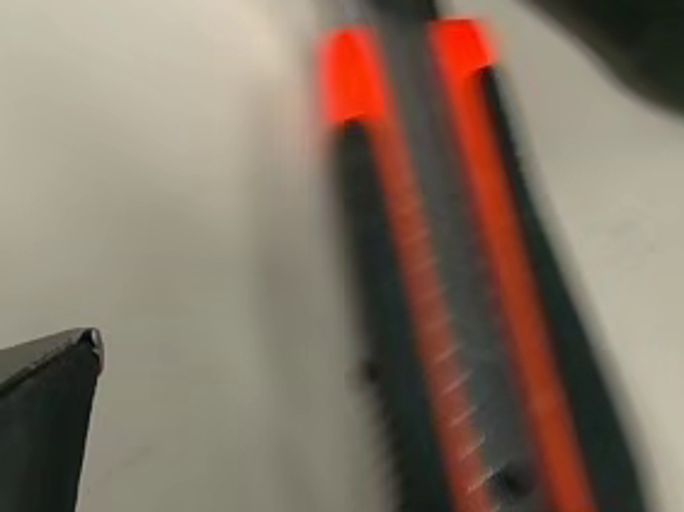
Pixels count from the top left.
measured depth of the spot at pixel (389, 59) (millimetres) ... 156
distance from camera to the spot at pixel (403, 421) (millimetres) ... 131
the spot at pixel (680, 18) depth (millimetres) ... 151
the spot at pixel (457, 508) distance to camera (millimetres) ... 122
the spot at pixel (258, 501) distance from viewpoint (millimetres) ... 135
